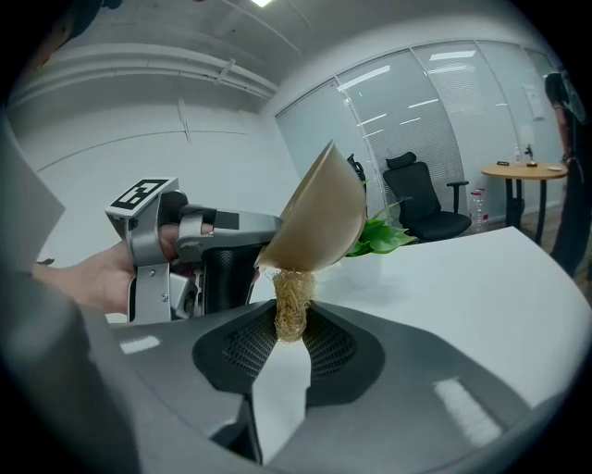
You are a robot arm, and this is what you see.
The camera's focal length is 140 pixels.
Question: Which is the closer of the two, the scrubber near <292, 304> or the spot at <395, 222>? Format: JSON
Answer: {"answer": "scrubber near <292, 304>"}

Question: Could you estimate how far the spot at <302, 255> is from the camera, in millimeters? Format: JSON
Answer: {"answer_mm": 92}

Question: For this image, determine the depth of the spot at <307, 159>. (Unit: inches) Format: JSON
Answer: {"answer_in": 77.2}

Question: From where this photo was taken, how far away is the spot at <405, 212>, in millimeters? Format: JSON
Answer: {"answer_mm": 973}

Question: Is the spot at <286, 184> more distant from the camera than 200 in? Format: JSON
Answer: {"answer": false}

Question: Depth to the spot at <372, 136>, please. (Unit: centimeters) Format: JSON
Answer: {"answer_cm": 137.0}

